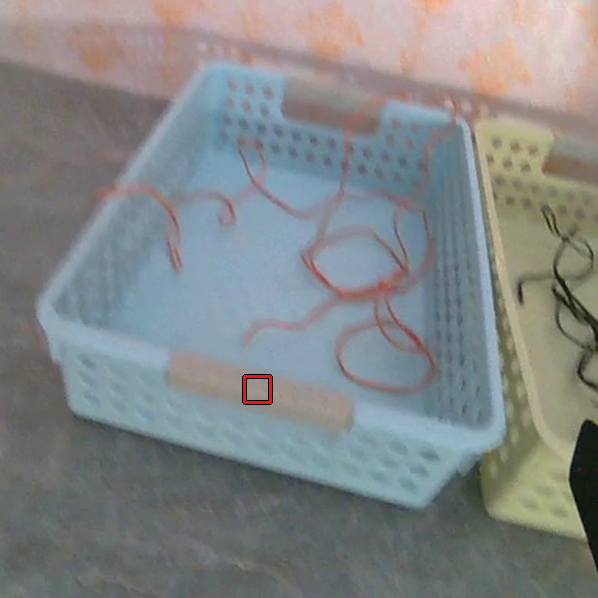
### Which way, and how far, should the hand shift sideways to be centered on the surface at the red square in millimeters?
5 mm to the left.

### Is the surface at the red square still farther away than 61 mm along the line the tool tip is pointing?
Yes.

